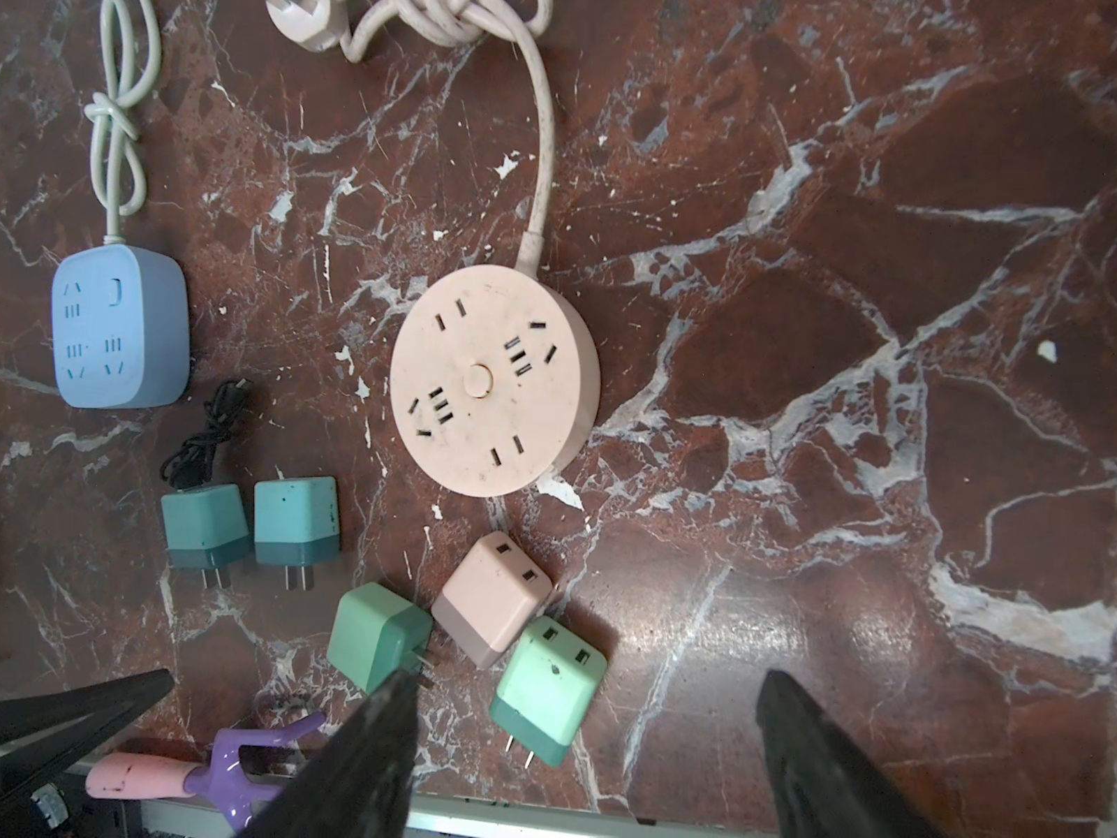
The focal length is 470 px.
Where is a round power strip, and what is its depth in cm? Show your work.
Position in the image: (495, 362)
Edge pixels: (466, 268), (521, 488)
Span in the image = √((521 − 466)² + (488 − 268)²) = 227 px
Actual span ≈ 9.8 cm
Distance from the camera = focal length × actual span / span in the image = 470 × 9.8 / 227 = 20.3 cm
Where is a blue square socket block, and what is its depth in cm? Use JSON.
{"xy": [294, 504], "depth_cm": 26.2}
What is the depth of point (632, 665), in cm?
22.8
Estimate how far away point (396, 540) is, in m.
0.272
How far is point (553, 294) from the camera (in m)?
0.210
